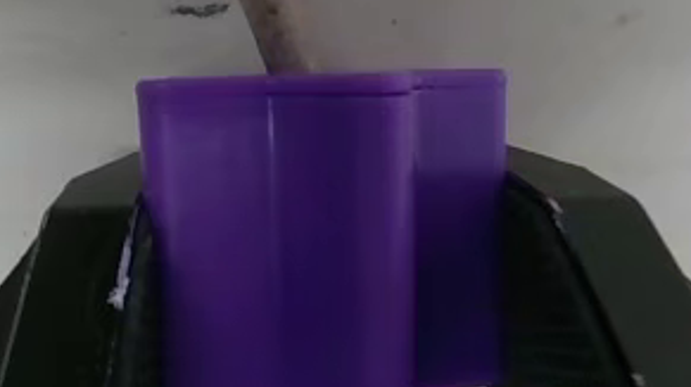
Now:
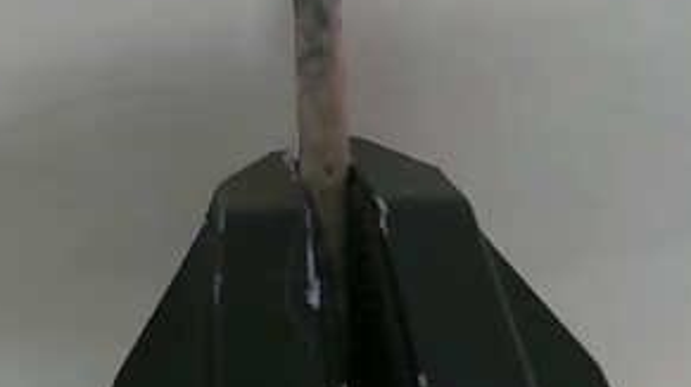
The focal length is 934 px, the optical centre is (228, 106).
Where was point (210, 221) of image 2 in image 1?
on the gripper
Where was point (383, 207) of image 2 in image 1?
on the gripper
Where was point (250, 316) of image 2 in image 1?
on the gripper
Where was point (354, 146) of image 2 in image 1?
on the gripper
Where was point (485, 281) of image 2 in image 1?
on the gripper
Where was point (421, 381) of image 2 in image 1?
on the gripper
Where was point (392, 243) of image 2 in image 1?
on the gripper
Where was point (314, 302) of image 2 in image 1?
on the gripper
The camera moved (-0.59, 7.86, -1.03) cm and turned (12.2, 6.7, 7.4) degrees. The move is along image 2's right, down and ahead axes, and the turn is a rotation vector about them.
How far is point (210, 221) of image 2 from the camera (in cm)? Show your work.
Same point in image 1: it moves with the camera, so can't triangulate
Estimated depth ~ 7.8 cm
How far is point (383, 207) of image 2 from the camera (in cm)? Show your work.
Same point in image 1: it moves with the camera, so can't triangulate
Estimated depth ~ 7.6 cm
